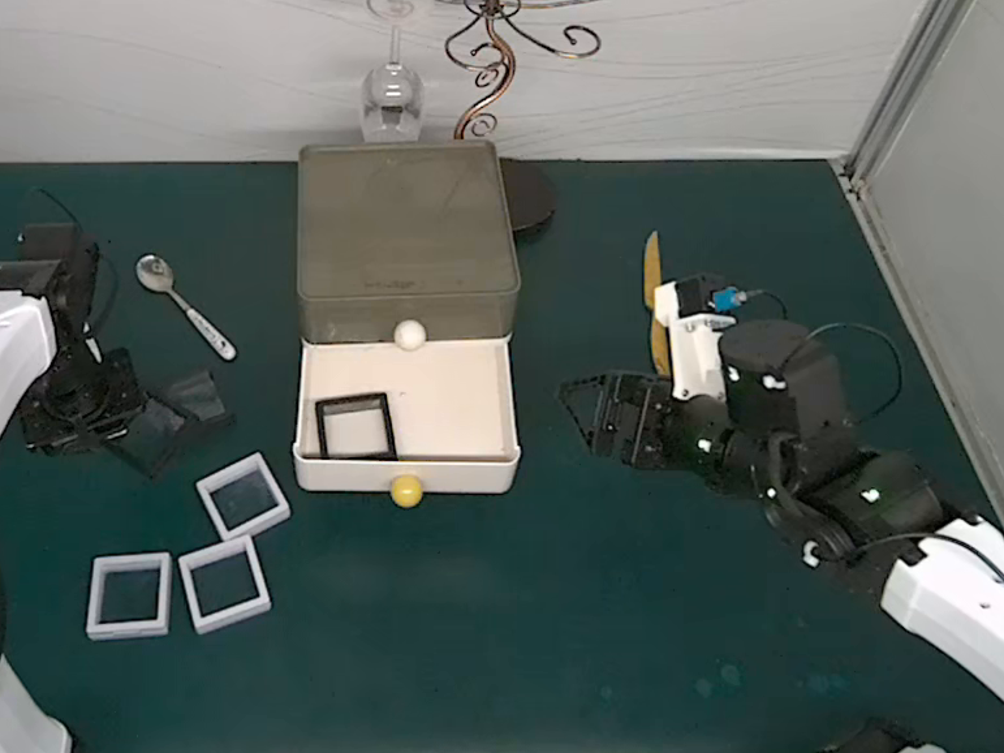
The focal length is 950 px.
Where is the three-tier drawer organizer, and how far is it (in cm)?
(409, 288), 85.3 cm
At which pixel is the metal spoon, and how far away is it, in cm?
(151, 270), 110.9 cm
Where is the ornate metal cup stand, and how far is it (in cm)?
(479, 44), 86.9 cm
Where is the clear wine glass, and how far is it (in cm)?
(391, 94), 97.1 cm
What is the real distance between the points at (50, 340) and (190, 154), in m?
0.60
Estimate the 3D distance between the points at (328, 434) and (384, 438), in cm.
5.4
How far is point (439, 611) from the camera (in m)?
0.88
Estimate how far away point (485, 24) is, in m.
0.96
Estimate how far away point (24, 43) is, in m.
1.11
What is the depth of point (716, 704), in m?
0.83
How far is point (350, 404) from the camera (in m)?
0.90
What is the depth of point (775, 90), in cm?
118.8
